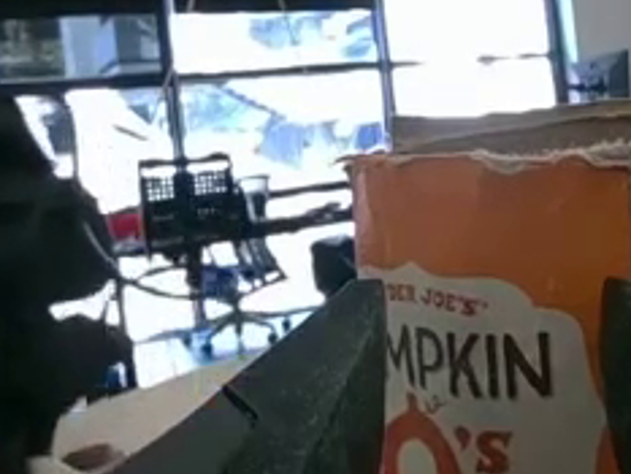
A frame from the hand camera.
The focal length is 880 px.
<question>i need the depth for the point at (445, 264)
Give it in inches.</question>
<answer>About 4.6 in.</answer>
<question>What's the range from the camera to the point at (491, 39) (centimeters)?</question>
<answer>Roughly 481.8 cm from the viewpoint.</answer>
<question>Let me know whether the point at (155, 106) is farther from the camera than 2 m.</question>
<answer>yes</answer>
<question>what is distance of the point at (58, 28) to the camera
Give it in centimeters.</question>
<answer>Its depth is about 448.0 cm.</answer>
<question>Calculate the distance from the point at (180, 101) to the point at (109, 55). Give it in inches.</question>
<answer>Roughly 16.0 in.</answer>
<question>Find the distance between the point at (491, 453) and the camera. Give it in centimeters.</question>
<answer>11.9 cm from the camera.</answer>
